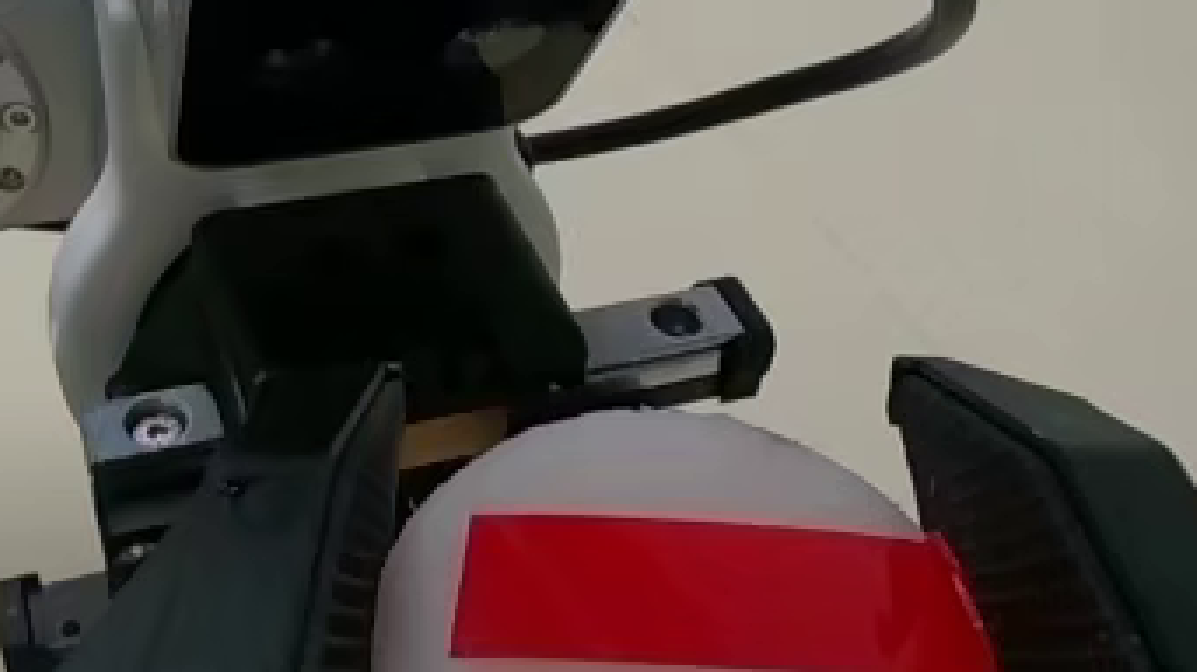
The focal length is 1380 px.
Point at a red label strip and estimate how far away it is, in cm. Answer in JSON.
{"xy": [554, 586], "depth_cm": 8.0}
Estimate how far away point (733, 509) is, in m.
0.085
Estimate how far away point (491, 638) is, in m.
0.078
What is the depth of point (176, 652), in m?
0.068
